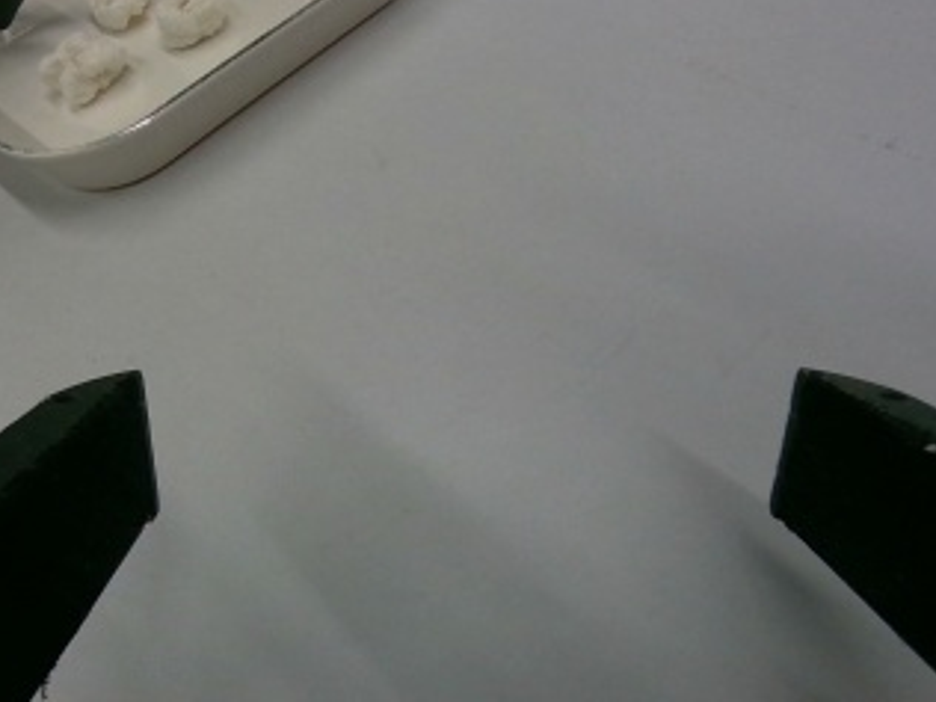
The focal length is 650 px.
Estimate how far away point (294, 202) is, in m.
0.16
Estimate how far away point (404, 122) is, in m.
0.17
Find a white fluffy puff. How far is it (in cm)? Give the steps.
Pixel: (87, 63)
Edge pixels: (55, 91), (111, 42)
Apparent size = √((111 − 55)² + (91 − 42)²) = 74 px
Real size ≈ 2.3 cm
Distance = focal length × real size / apparent size = 650 × 2.3 / 74 = 20.2 cm
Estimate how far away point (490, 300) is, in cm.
13.6
